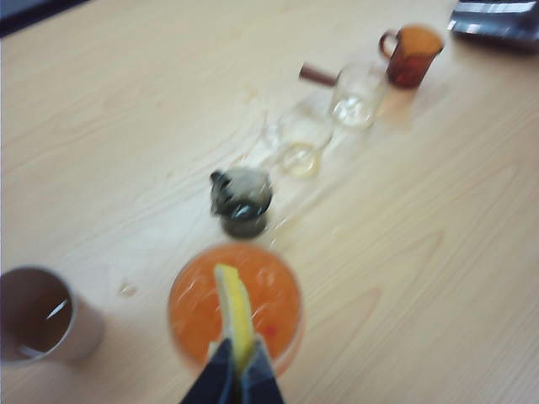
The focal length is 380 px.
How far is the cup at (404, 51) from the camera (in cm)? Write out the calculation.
Physical span ~ 7.7 cm
Edge pixels: (381, 36), (429, 67)
Span in pixels = sqrt((429 - 381)**2 + (67 - 36)**2) = 57 px
Distance = focal length * physical span / span in pixels = 380 * 7.7 / 57 = 51.3 cm
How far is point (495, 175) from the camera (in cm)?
46.9
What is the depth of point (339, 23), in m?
0.581
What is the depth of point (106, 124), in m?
0.472
